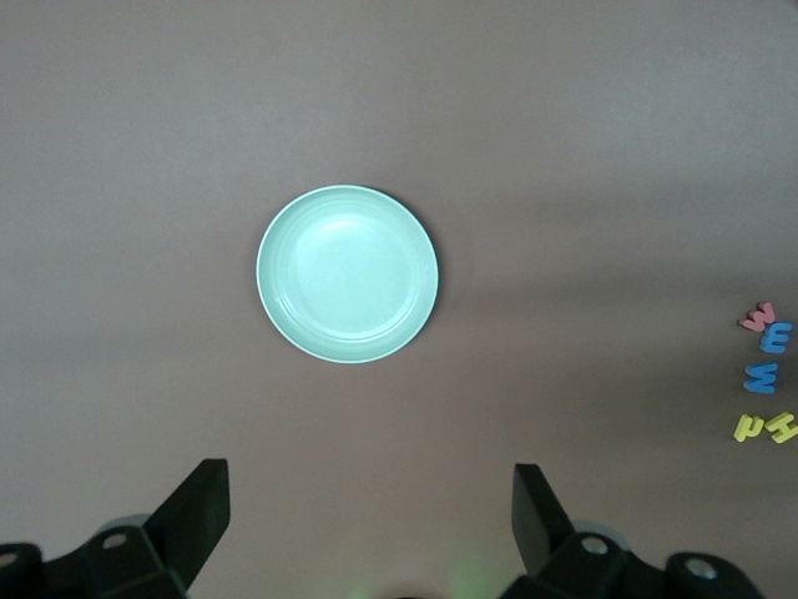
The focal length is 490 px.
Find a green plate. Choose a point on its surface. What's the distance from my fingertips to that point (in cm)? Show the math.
Where the fingertips would meet: pixel (372, 487), depth ~ 16.4 cm
Green plate: pixel (347, 275), depth ~ 55.0 cm
Forward = object depth - fingertip depth = 55.0 - 16.4 = 38.6 cm
Right of the fingertips ~ -5.3 cm
Down from the fingertips ~ -9.6 cm
Straight-line distance = sqrt(forward**2 + right**2 + down**2) = sqrt(38.6**2 + (-5.3)**2 + (-9.6)**2) = 40.1 cm
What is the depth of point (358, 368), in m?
0.587
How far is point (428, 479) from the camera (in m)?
0.627
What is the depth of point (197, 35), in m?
0.492
